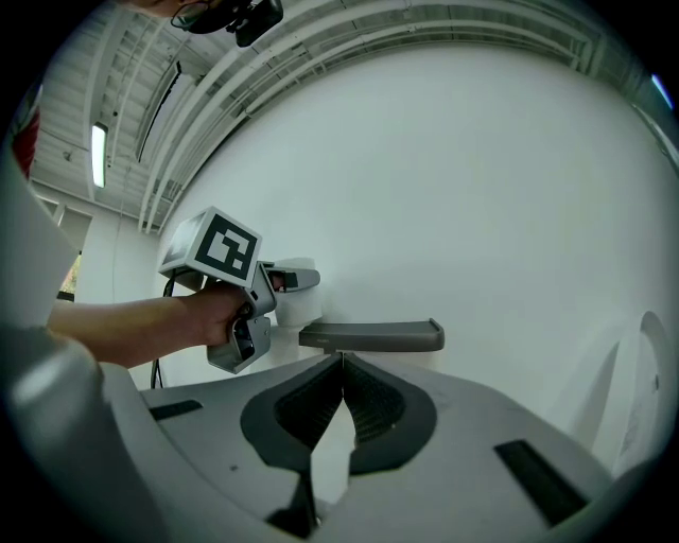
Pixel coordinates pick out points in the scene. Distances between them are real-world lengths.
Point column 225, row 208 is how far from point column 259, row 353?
approximately 75.5 centimeters

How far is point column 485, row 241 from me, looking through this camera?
approximately 21.2 centimeters

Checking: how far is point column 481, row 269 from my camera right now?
approximately 21.0 centimeters

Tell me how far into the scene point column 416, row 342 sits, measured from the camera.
approximately 16.4 centimeters

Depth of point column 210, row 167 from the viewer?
approximately 102.9 centimeters

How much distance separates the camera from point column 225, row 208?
approximately 62.8 centimeters

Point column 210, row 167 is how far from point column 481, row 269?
approximately 186.2 centimeters

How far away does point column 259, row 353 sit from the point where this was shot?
approximately 16.9 centimeters

